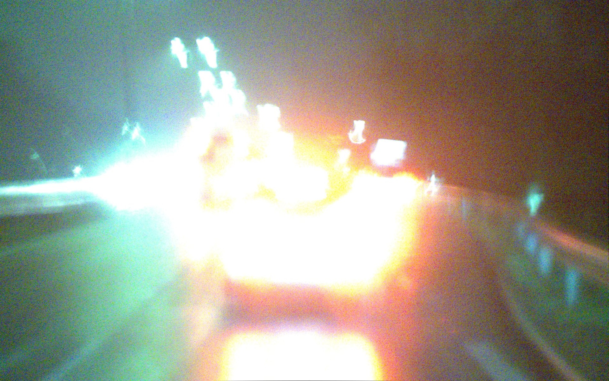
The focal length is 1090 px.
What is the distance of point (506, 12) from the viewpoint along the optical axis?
1130 inches

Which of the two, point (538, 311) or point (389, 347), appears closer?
point (389, 347)

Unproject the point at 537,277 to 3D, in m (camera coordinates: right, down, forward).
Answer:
(3.37, 1.28, 15.58)

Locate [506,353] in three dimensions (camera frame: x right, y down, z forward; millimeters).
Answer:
(1752, 1422, 9346)

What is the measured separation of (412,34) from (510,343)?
1793 inches

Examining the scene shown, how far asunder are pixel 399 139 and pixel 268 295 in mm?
63086

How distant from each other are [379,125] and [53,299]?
6203cm

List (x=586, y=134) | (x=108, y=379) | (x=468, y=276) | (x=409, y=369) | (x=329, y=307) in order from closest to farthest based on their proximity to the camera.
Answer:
(x=108, y=379) < (x=409, y=369) < (x=329, y=307) < (x=468, y=276) < (x=586, y=134)

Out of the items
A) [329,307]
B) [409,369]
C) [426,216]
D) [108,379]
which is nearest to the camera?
[108,379]

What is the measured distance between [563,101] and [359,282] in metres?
19.5

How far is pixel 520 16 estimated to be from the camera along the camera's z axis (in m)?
29.3

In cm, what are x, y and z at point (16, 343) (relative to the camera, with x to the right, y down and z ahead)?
(-254, 138, 965)

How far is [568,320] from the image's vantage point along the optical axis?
11.1 metres

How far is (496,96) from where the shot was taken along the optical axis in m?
56.3

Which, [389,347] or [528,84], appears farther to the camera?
[528,84]

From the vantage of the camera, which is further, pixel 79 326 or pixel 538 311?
pixel 538 311

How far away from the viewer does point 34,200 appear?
30074 mm

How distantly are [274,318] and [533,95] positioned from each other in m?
19.6

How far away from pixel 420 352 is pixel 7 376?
336 centimetres

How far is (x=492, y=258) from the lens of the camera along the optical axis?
63.9ft

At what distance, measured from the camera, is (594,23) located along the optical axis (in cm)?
2730

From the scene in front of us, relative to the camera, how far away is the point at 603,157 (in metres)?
33.4

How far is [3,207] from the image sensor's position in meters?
25.7
